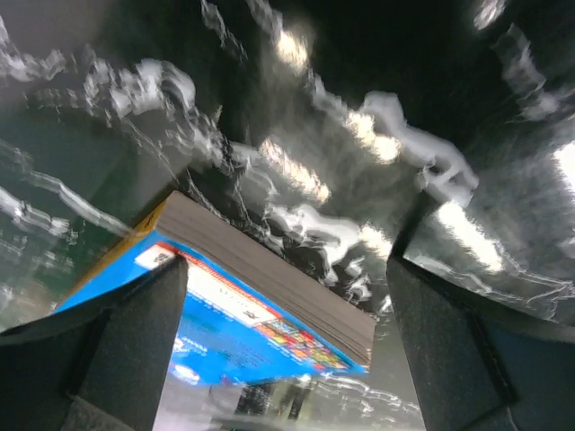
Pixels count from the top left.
Q: Does the bright blue book near column 229, row 328 lie on the left-hand or right-hand side of the gripper?
a. right
b. left
A: b
